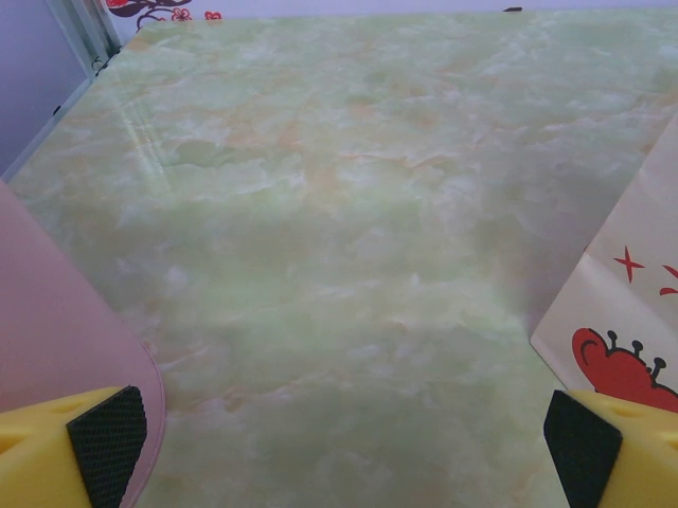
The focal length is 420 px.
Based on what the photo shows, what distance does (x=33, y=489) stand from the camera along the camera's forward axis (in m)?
0.062

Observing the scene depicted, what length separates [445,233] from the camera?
0.213 metres

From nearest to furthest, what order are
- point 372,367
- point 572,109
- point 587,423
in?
point 587,423, point 372,367, point 572,109

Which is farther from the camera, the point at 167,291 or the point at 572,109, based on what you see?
the point at 572,109

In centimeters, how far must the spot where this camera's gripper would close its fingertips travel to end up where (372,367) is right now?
7.7

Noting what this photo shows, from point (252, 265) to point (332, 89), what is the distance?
0.168m

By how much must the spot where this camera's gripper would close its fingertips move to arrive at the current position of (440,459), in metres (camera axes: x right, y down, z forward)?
(0.034, 0.043, 0.050)

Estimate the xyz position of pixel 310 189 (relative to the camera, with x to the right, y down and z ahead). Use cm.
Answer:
(-1.6, -3.7, 24.0)

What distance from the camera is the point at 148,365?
162 mm

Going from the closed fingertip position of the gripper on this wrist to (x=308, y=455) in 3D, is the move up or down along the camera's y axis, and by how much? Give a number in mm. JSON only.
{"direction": "down", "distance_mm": 43}

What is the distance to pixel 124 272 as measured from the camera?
0.208 meters

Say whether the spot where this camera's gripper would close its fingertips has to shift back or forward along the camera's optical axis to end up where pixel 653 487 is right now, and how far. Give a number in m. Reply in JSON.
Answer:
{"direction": "back", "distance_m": 0.032}

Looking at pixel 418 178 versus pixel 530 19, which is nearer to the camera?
pixel 418 178

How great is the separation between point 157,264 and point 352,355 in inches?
4.36

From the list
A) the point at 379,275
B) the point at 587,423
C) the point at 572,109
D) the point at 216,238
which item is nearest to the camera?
the point at 587,423

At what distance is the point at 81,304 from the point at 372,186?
0.160 meters

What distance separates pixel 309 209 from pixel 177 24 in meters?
0.301

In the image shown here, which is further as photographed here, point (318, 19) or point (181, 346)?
point (318, 19)

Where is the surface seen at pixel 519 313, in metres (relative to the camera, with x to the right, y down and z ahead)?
(0.079, 0.026, 0.181)

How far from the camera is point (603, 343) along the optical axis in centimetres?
13.5

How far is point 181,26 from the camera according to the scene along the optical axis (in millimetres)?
400

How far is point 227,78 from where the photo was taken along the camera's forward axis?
32.8 centimetres

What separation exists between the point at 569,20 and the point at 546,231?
265 millimetres

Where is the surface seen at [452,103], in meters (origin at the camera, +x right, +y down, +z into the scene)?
(0.079, -0.105, 0.289)

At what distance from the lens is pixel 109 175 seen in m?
0.258

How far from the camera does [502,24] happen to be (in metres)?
0.365

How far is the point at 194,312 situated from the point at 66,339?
0.082m
